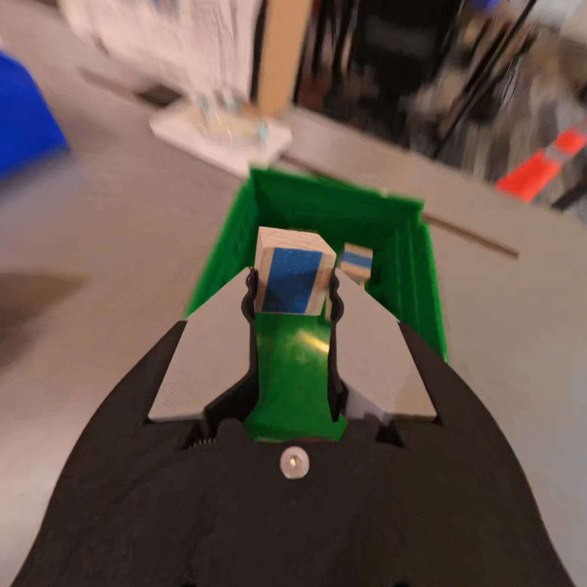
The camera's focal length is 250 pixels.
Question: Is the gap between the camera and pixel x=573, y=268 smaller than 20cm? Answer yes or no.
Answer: No.

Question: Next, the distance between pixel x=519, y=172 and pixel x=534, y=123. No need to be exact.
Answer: Around 1.67m.

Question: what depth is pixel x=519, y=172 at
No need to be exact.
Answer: Around 1.36m.

